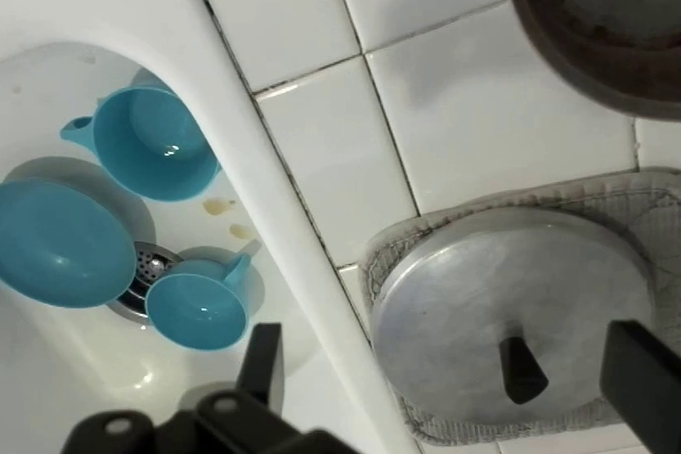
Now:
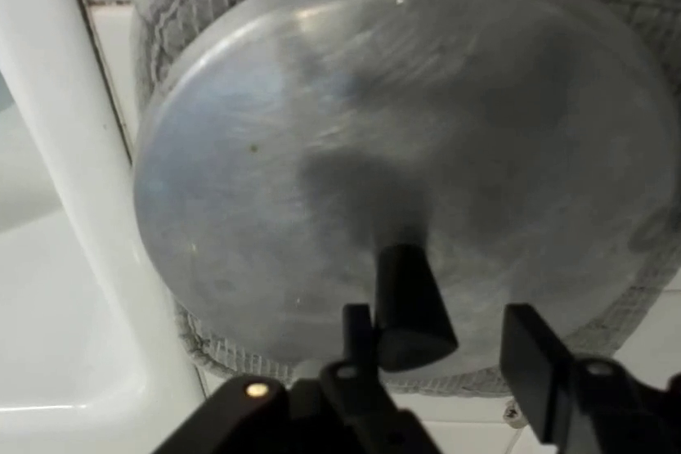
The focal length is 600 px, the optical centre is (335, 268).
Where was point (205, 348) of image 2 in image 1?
[421, 428]
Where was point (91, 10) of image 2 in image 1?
[338, 270]
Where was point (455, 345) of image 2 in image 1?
[547, 380]
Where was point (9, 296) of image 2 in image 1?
hidden
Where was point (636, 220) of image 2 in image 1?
[629, 295]
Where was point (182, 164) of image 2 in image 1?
[395, 328]
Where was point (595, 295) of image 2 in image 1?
hidden
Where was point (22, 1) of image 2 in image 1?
[310, 276]
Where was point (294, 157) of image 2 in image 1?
[444, 312]
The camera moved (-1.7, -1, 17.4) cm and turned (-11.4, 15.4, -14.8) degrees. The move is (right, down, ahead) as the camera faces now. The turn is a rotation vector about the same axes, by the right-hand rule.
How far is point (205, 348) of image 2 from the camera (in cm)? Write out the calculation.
Match in image 1: (421, 428)
Lens distortion: small
Corrected for the turn = (421, 428) rotated by (11.4, -15.4, 14.8) degrees = (232, 302)
Disparity in y = 302 - 348 = -46 px
Pixels from centre = 302 - 268 = 34 px
Depth = (focal length * move down - pixels from centre * move ahead) / disparity = (600 * (-1) - 34 * 17.4) / (-46) = (-600 - 591.6) / (-46) = -1191.6 / (-46) = 25.9 cm
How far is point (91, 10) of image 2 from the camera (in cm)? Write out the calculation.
Match in image 1: (338, 270)
Lens distortion: small
Corrected for the turn = (338, 270) rotated by (11.4, -15.4, 14.8) degrees = (188, 127)
Disparity in y = 127 - 10 = 117 px
Pixels from centre = 127 - 268 = -141 px
Depth = (focal length * move down - pixels from centre * move ahead) / disparity = (600 * (-1) - (-141) * 17.4) / 117 = (-600 - (-2453.4)) / 117 = 1853.4 / 117 = 15.8 cm
